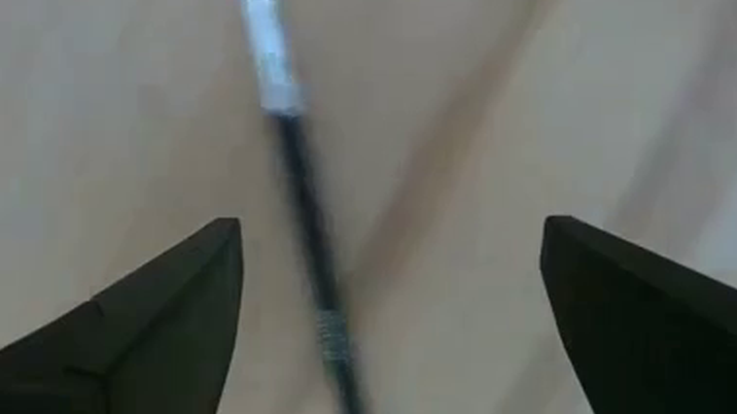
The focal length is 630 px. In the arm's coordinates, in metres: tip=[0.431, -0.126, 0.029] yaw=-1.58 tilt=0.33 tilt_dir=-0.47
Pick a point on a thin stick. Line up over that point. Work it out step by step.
Thin stick: pixel (292, 162)
Spot straight below the gripper: (355, 209)
Error right in the picture ~ -0.013 m
Error up in the picture ~ 0.011 m
Picture right, in the arm's axes = (cos(yaw), sin(yaw)) = (cos(-1.58), sin(-1.58)) = (-0.009, -1.000)
Picture up, in the arm's axes = (-sin(yaw), cos(yaw)) = (1.000, -0.009)
Move = error right * picture right + error up * picture up = -0.013 * (-0.009, -1.000) + 0.011 * (1.000, -0.009) = (0.011, 0.013) m
New position = tip + move = (0.431, -0.126) + (0.011, 0.013) = (0.442, -0.113) m
Distance to move = sqrt(0.011**2 + 0.013**2) = 0.017 m
Lined up already (within 0.02 m)? 0.017 < 0.02, so yes
